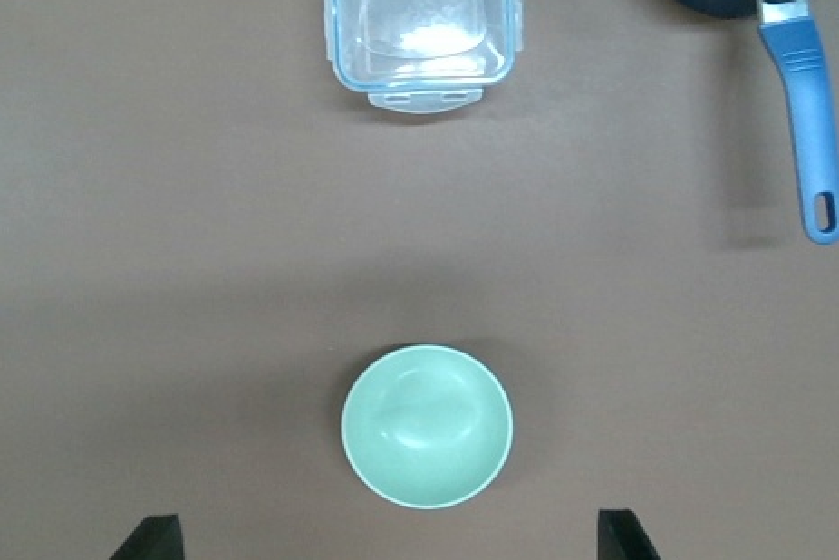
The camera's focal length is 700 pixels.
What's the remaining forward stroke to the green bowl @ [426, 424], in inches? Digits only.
16.6
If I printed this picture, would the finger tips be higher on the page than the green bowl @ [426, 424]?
no
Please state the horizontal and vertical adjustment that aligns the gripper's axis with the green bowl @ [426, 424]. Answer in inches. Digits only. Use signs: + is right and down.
(0.2, 4.8)
